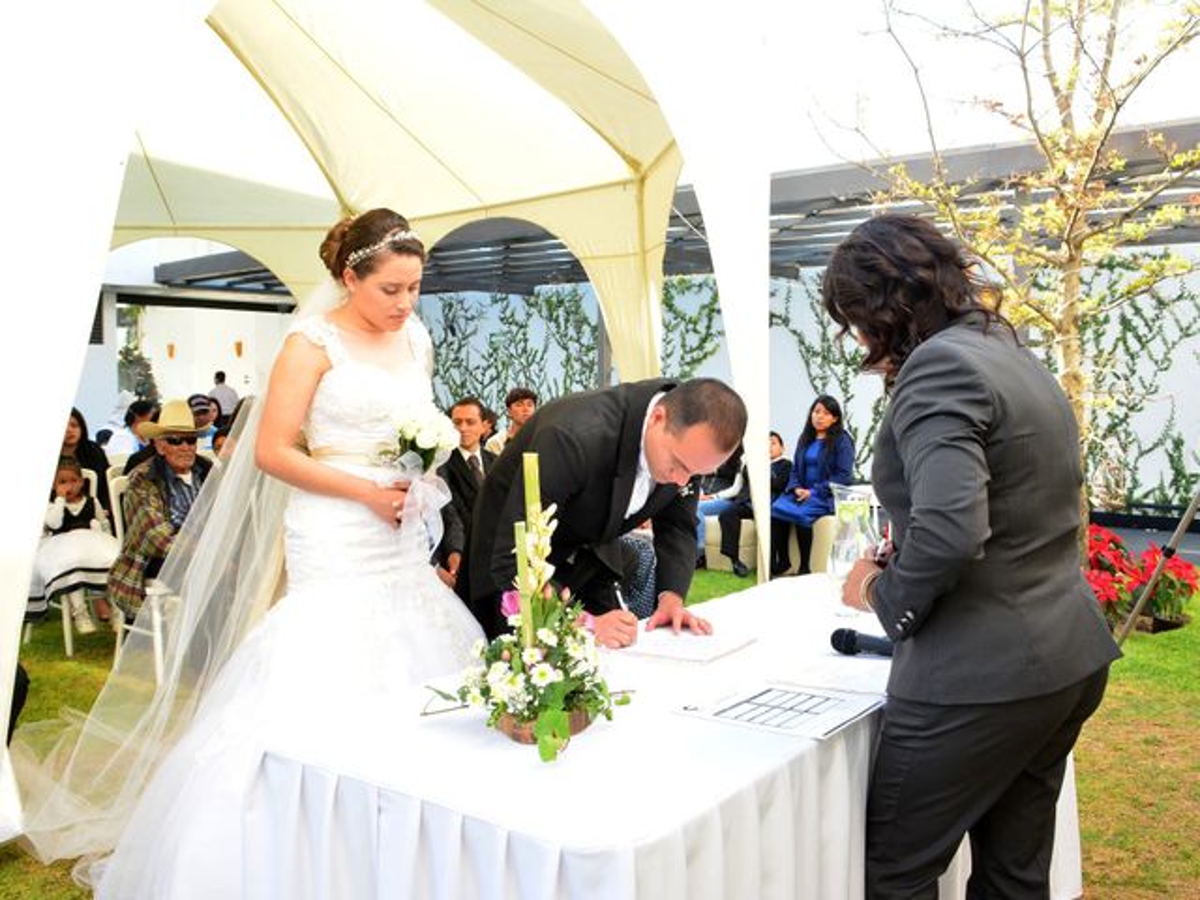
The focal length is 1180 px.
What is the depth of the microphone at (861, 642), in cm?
264.8
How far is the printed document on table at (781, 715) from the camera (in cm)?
216.4
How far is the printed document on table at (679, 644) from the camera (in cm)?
264.5
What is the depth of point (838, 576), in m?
2.73
